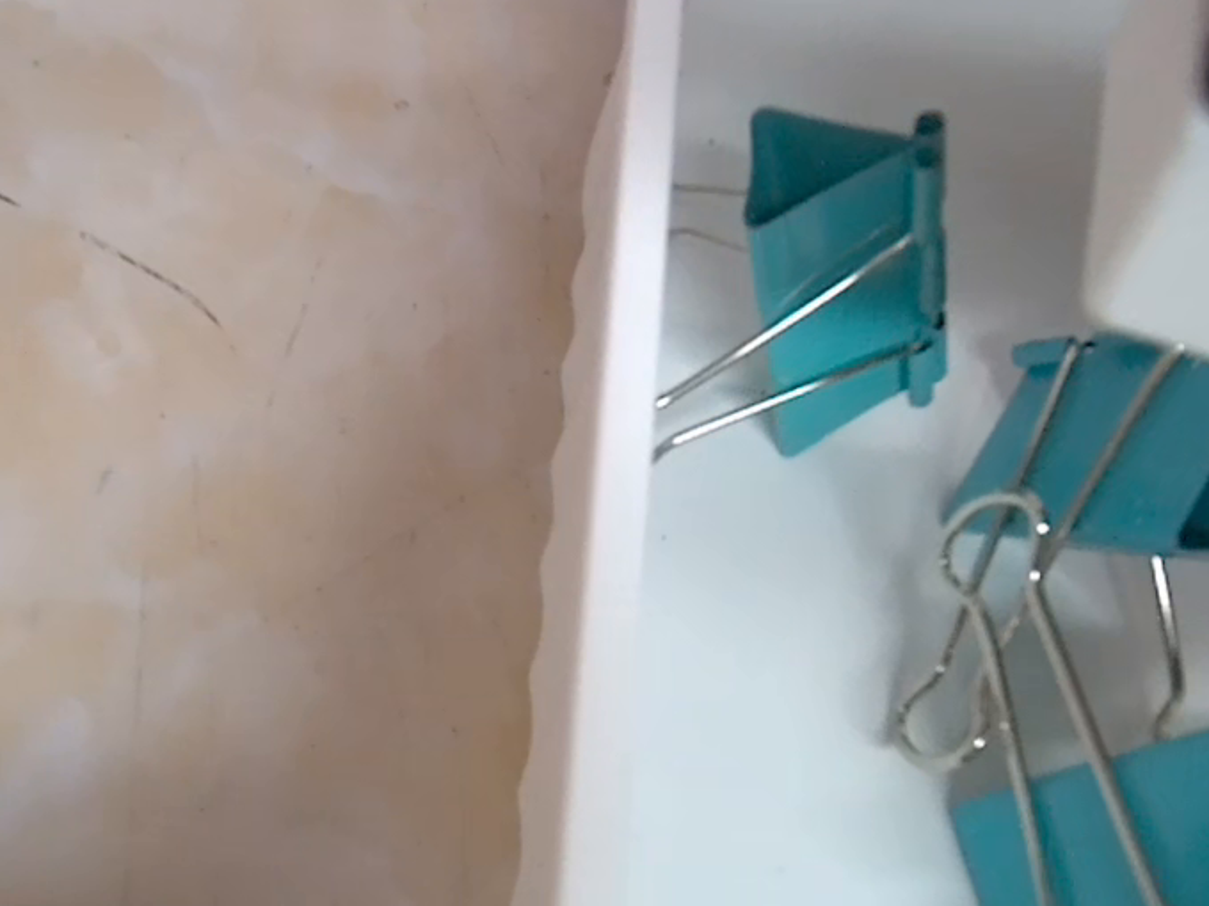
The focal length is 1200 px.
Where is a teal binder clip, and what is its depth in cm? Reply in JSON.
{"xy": [850, 272], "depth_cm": 16.4}
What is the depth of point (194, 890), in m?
0.15
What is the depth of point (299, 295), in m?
0.19
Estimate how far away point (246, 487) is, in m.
0.17
